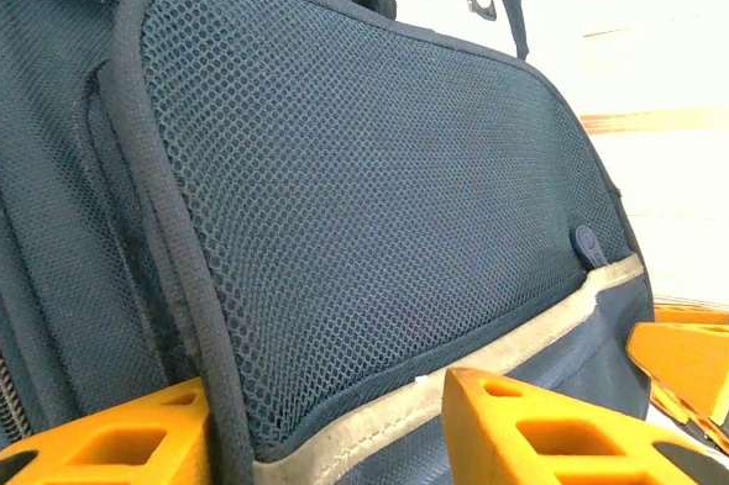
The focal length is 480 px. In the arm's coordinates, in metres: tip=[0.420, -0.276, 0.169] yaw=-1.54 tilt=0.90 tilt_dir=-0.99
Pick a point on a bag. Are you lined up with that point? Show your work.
Bag: at (257, 186)
Where the gripper would land if lowered vertically: (337, 390)
Error right in the image ≈ -0.011 m
Error up in the image ≈ 0.039 m
Image right, in the arm's axes = (cos(yaw), sin(yaw)) = (cos(-1.54), sin(-1.54)) = (0.031, -1.000)
Image up, in the arm's axes = (-sin(yaw), cos(yaw)) = (1.000, 0.031)
Move = error right · image right + error up · image up = -0.011 · (0.031, -1.000) + 0.039 · (1.000, 0.031) = (0.039, 0.012) m
New position = tip + move = (0.420, -0.276) + (0.039, 0.012) = (0.459, -0.264) m
Length of the move = √(0.039² + 0.012²) = 0.041 m
Lined up (within 0.02 m)? 0.041 ≥ 0.02, so no
